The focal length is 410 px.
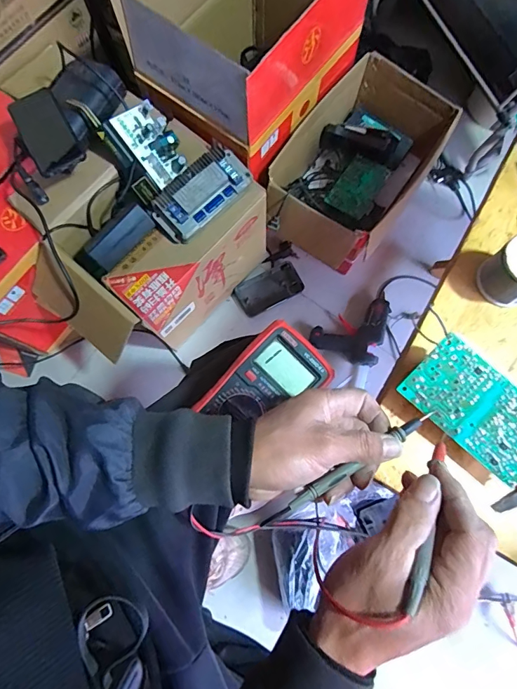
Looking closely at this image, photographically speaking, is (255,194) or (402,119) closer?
(255,194)

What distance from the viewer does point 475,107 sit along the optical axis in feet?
3.530

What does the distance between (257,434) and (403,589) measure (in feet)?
0.435

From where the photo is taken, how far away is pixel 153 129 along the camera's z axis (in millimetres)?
711

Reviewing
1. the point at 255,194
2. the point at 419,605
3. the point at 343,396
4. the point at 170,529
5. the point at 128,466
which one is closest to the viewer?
the point at 419,605

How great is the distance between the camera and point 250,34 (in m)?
0.988

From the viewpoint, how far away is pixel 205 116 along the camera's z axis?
761 millimetres

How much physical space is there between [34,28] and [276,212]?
1.866 ft

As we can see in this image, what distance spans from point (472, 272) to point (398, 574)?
294 mm

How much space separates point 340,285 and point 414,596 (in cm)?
80.8

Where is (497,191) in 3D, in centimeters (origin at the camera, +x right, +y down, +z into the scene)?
(24.8, -15.9, 42.5)

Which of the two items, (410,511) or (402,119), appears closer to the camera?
(410,511)

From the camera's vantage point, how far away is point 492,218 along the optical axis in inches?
16.46

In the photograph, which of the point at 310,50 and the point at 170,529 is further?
the point at 310,50

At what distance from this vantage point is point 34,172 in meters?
0.758

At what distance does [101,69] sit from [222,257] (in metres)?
0.386

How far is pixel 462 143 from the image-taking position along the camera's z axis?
1015 millimetres

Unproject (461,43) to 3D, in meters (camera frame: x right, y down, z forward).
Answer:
(0.459, -0.682, 0.930)

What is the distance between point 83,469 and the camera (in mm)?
279

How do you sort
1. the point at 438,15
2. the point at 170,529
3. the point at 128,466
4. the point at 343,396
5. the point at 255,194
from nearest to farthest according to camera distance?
the point at 128,466
the point at 343,396
the point at 170,529
the point at 255,194
the point at 438,15

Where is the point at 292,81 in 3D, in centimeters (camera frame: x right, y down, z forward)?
(6.0, -47.2, 73.9)

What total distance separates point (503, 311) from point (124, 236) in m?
0.584

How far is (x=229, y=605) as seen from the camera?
33.25 inches
